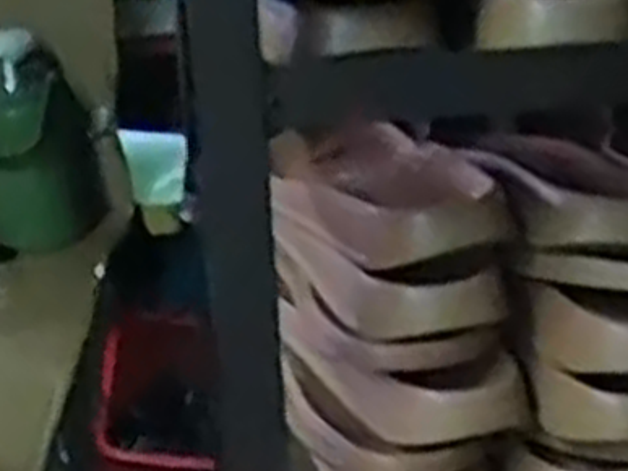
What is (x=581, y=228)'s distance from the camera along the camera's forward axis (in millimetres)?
617

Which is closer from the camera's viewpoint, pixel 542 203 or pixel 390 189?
pixel 542 203

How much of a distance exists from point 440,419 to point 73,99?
758 millimetres

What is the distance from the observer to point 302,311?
70.7 centimetres

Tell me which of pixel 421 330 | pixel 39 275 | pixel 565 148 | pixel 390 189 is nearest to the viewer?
pixel 421 330

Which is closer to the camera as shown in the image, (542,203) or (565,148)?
(542,203)

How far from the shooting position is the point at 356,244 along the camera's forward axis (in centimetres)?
65.9

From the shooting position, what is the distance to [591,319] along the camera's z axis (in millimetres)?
612

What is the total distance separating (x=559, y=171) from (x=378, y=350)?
0.263 metres

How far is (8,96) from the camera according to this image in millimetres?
1215

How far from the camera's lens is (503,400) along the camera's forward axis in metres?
0.640

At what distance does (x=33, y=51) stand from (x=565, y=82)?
2.524ft

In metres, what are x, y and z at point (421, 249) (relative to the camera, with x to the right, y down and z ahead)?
(0.053, 0.007, 0.645)

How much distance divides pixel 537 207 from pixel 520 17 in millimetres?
112

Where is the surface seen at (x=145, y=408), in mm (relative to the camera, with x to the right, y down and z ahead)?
(-230, 236, 1755)

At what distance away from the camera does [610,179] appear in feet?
2.610

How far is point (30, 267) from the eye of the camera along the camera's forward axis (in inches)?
46.37

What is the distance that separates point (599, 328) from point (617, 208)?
56mm

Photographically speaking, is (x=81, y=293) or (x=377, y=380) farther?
(x=81, y=293)

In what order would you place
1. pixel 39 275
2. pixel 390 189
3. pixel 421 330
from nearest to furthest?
pixel 421 330, pixel 390 189, pixel 39 275

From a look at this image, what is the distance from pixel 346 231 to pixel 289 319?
8.7cm

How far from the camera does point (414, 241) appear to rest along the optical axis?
2.110 feet

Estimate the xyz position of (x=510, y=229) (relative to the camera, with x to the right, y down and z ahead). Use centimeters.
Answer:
(9.5, -0.3, 63.2)
